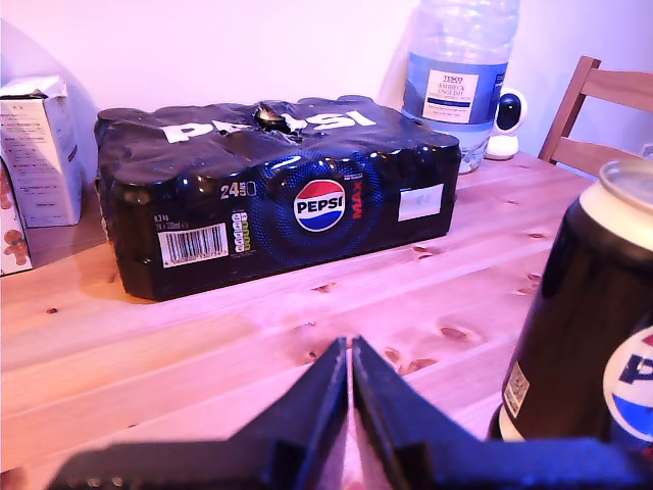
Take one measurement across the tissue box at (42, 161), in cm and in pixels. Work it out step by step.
Physical span ≈ 16.2 cm
Opposite edges: (27, 79), (54, 224)
Apparent span = √((54 - 27)² + (224 - 79)²) = 147 px
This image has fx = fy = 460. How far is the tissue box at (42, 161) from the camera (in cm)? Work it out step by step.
Distance from the camera = focal length × physical span / apparent span = 460 × 16.2 / 147 = 50.7 cm
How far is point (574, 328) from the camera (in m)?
0.161
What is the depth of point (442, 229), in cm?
57.7
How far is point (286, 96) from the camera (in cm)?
70.1
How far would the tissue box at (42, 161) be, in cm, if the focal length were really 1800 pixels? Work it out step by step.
Distance from the camera = focal length × physical span / apparent span = 1800 × 16.2 / 147 = 198.4 cm
